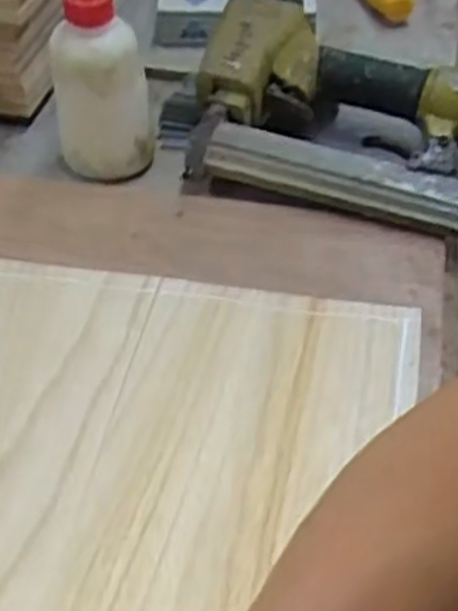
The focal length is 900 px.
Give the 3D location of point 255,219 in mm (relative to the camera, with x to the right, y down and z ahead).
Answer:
(18, -56, 596)

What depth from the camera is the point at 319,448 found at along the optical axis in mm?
433

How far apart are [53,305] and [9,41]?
0.222m

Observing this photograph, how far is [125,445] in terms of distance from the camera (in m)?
0.450

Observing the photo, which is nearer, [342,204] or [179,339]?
[179,339]

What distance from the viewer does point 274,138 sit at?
24.35 inches

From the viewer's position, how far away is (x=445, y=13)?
80.2 cm

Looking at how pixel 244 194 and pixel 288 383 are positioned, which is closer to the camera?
pixel 288 383

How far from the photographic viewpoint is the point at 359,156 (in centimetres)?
60.3

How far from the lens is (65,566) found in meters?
0.399

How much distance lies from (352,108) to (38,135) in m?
0.227

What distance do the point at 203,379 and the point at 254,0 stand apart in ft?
1.063

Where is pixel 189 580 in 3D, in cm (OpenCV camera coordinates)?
(-1.8, 12.0, 38.8)

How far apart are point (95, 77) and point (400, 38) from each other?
315 mm

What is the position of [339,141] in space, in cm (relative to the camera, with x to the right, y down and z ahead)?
(8.0, -11.8, 65.9)

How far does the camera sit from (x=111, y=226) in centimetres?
59.1

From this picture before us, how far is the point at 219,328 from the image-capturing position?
505 mm

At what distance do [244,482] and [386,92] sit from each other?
0.338 meters

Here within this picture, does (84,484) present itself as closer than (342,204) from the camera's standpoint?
Yes

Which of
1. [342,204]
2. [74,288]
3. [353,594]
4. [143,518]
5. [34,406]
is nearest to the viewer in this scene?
[353,594]

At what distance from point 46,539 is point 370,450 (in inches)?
6.63

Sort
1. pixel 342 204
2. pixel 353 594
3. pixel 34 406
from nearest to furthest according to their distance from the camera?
1. pixel 353 594
2. pixel 34 406
3. pixel 342 204

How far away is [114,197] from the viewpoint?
2.032 feet
